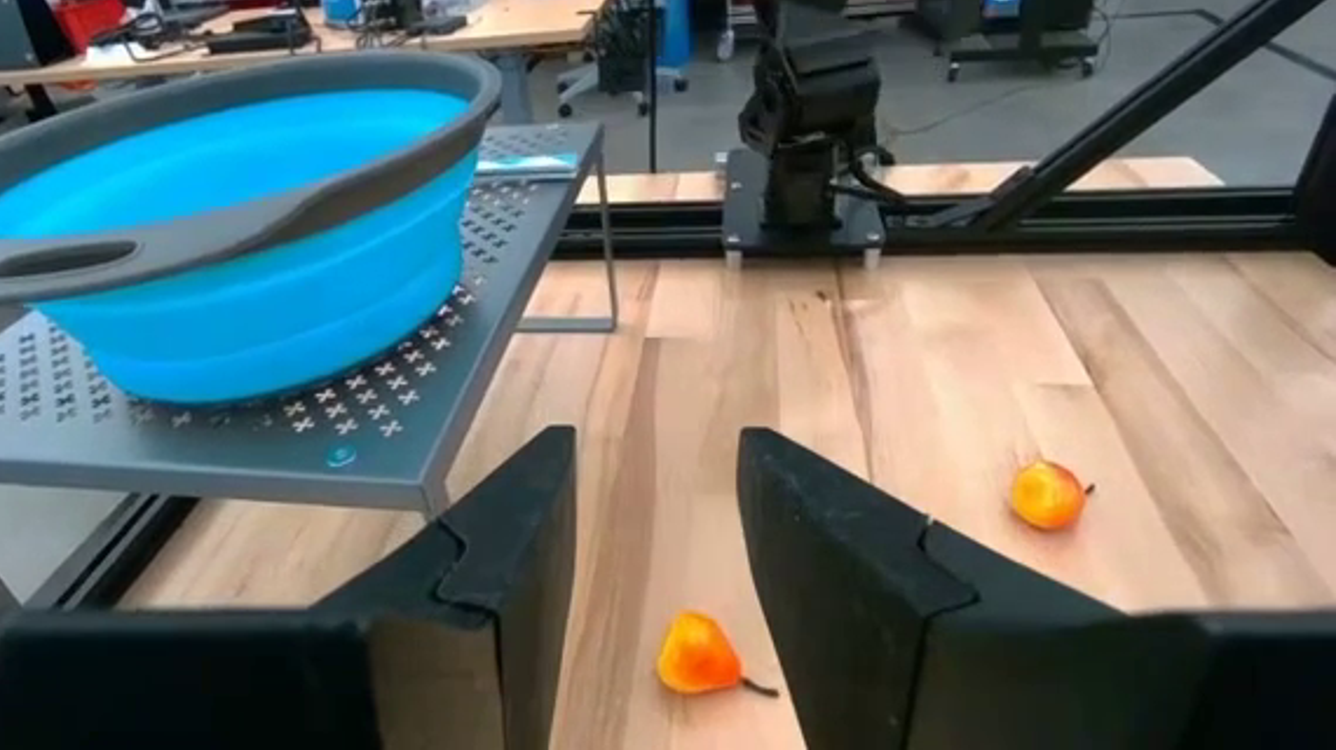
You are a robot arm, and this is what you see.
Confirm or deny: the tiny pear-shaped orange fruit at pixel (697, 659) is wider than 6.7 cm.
Nope.
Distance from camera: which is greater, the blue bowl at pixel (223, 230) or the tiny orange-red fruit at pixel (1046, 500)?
My answer is the tiny orange-red fruit.
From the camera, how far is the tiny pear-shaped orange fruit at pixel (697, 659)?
The camera is 31.0 cm from the tiny pear-shaped orange fruit at pixel (697, 659).
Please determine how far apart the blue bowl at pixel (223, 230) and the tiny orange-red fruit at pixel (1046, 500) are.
I get 36.9 cm.
